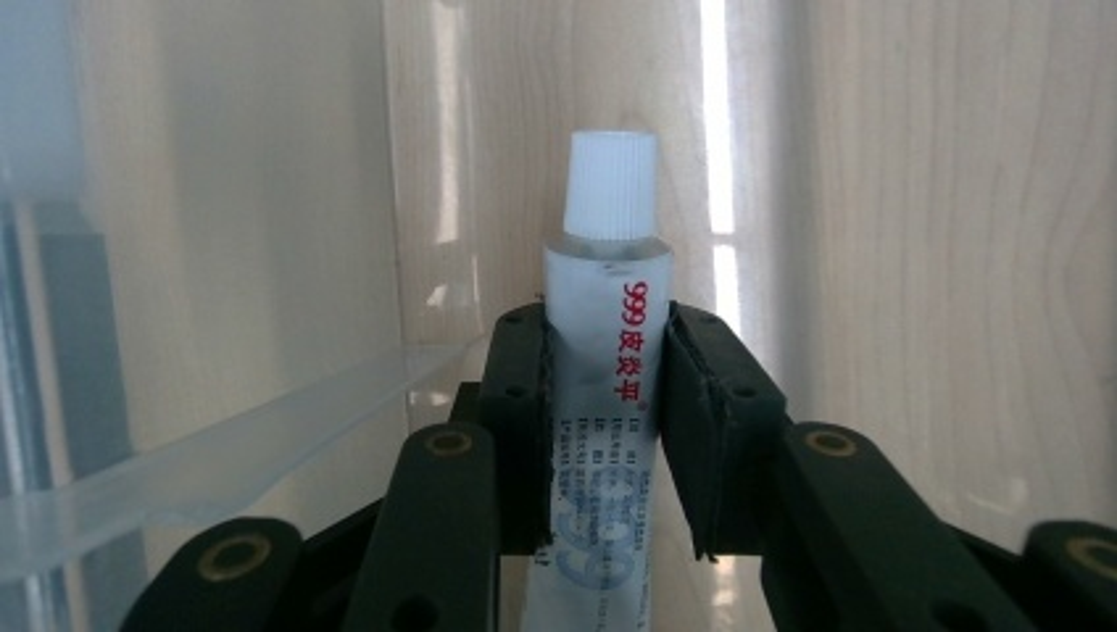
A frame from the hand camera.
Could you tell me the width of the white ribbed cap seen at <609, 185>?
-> 1.3 cm
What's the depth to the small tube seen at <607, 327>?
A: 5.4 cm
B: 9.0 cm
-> B
